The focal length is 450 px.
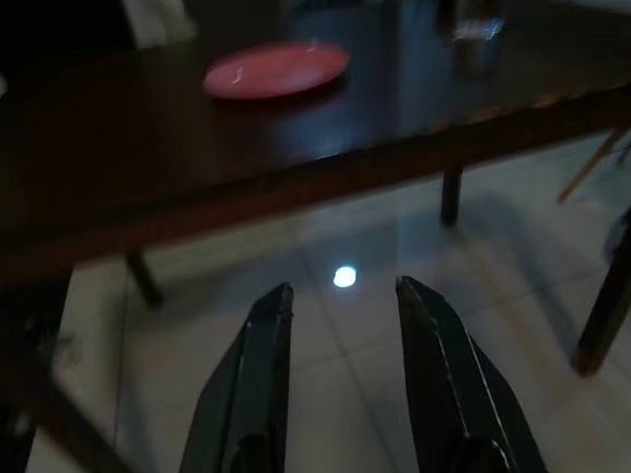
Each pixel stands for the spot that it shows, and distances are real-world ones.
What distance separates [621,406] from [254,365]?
3.260 ft

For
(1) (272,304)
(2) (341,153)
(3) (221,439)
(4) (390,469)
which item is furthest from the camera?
(4) (390,469)

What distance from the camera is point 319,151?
397mm

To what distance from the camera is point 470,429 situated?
6.9cm

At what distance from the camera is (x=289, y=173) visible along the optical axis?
1.279 feet

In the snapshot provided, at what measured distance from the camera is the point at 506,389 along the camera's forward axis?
0.265ft

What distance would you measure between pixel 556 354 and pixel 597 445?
193 mm

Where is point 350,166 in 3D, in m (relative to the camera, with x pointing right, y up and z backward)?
(0.031, 0.063, -0.403)

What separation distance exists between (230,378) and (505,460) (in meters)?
0.045

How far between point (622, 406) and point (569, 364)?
4.40 inches

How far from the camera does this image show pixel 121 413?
92.3cm

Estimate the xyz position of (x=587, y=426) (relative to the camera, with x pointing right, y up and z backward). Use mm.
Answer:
(493, -344, -809)

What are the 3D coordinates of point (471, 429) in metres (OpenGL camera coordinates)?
(0.024, -0.030, -0.069)

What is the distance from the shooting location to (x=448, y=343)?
0.082 metres

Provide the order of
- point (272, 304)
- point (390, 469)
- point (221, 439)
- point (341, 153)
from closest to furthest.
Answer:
point (221, 439)
point (272, 304)
point (341, 153)
point (390, 469)

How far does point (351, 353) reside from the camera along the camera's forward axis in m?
1.003

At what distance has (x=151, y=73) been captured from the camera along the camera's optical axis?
0.777 metres

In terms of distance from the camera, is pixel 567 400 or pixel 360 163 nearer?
pixel 360 163

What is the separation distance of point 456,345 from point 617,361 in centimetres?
103.9

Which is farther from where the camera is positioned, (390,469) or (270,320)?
(390,469)

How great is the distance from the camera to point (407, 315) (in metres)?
0.103

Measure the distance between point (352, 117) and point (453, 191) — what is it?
0.885 m

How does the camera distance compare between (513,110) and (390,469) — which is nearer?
(513,110)
